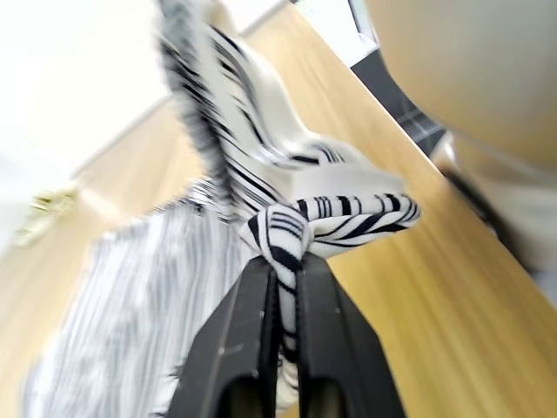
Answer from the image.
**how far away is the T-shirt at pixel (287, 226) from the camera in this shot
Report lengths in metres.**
~0.082 metres

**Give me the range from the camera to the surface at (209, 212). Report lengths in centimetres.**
~28.6 centimetres

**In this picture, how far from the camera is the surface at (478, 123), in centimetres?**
~10.5 centimetres

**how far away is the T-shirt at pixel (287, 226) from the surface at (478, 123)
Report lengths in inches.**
~3.5 inches

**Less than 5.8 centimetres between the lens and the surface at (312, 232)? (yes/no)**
No

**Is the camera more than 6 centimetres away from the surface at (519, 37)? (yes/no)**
Yes

